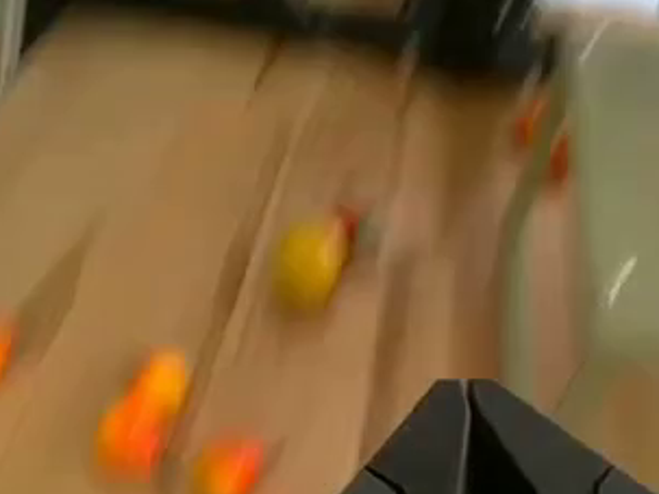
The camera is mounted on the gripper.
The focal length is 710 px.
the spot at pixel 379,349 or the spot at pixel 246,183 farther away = the spot at pixel 246,183
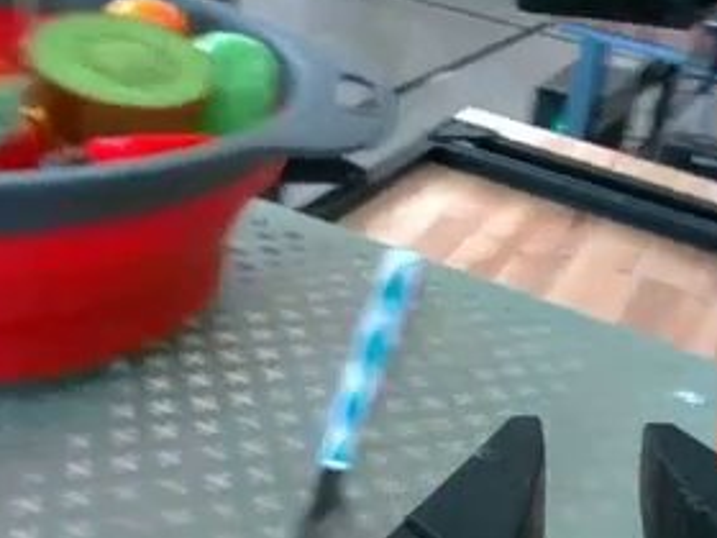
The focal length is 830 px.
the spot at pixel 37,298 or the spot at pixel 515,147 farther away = the spot at pixel 515,147
